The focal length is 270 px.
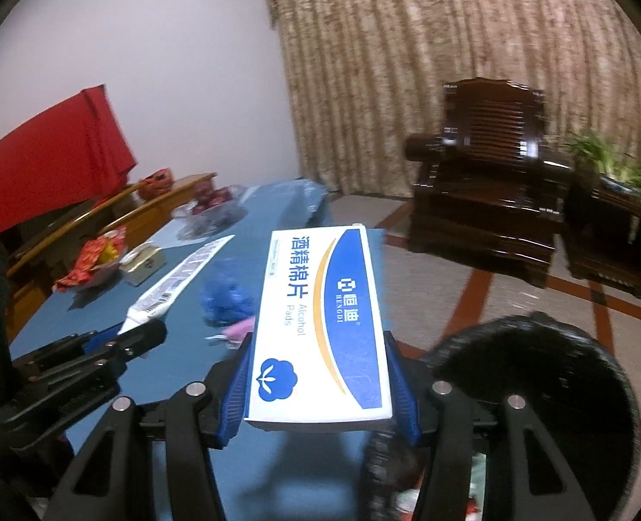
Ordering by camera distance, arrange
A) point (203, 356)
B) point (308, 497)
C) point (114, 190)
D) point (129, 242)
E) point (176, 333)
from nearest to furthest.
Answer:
point (308, 497) < point (203, 356) < point (176, 333) < point (114, 190) < point (129, 242)

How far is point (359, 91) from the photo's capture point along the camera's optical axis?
190.6cm

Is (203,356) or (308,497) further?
(203,356)

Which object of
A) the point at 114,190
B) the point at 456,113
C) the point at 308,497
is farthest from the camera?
the point at 456,113

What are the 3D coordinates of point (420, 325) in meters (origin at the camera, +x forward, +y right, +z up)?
(0.960, 0.390, -0.251)

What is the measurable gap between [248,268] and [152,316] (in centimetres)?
39.0

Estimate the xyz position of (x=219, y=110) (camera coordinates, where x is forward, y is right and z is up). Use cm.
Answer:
(179.8, -81.4, 122.4)

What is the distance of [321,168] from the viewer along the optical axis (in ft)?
8.371

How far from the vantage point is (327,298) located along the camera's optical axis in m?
0.115

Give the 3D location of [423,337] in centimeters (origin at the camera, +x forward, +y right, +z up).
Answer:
(90.8, 38.3, -28.4)

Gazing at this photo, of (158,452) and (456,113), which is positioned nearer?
(158,452)

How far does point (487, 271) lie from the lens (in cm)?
114.5

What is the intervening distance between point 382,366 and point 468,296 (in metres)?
1.135

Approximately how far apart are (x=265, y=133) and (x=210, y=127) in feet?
1.904

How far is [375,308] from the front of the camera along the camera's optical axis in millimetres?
110

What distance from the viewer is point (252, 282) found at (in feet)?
1.620

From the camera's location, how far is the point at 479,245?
3.670 ft

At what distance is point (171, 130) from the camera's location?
1.531 m

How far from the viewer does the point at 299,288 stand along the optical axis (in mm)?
120

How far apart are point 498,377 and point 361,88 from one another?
227.4cm

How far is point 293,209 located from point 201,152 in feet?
4.496

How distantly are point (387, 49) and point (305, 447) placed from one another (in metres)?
2.358

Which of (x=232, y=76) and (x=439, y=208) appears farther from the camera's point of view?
(x=232, y=76)
